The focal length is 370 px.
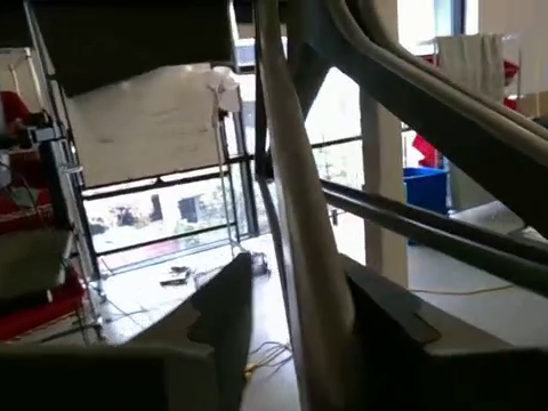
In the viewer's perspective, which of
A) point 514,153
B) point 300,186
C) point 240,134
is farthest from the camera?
point 240,134

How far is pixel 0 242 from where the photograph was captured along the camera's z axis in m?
1.175

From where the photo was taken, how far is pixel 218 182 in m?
3.438

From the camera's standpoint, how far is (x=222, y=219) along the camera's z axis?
3.509m

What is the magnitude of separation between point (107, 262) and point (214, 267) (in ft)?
3.072

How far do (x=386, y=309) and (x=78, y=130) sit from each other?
10.319 ft

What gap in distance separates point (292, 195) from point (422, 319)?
41 millimetres

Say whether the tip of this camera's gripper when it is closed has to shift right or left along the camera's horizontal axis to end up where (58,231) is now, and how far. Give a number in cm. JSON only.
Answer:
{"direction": "left", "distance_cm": 74.5}

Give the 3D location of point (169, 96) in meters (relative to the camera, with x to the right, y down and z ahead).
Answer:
(-0.861, -0.896, 3.011)

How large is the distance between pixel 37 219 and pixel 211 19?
197.8cm

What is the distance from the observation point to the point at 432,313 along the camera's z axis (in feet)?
0.227

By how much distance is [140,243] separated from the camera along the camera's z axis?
324.8 cm

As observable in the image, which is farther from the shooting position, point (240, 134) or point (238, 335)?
point (240, 134)

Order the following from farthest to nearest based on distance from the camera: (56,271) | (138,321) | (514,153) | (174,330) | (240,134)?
(240,134), (138,321), (56,271), (514,153), (174,330)

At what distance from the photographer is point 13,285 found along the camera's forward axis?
2.822 feet

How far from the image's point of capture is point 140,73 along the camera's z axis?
2771 mm

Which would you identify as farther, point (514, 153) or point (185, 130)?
point (185, 130)

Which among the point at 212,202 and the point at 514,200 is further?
the point at 212,202

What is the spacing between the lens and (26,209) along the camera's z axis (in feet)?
6.405

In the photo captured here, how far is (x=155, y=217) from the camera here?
3271 millimetres

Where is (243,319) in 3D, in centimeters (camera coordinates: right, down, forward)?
(-0.6, 2.2, 7.3)

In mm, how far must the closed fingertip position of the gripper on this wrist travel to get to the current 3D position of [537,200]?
80

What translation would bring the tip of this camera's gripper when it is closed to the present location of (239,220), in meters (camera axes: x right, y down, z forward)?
(-0.345, 0.129, 3.452)

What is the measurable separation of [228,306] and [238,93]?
10.849 ft

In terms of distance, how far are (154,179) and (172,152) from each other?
0.297 meters

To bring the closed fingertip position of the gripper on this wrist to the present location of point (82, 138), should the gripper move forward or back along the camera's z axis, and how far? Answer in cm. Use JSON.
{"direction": "forward", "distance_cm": 268.3}

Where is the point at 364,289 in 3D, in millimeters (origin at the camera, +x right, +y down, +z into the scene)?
(20, 18, 82)
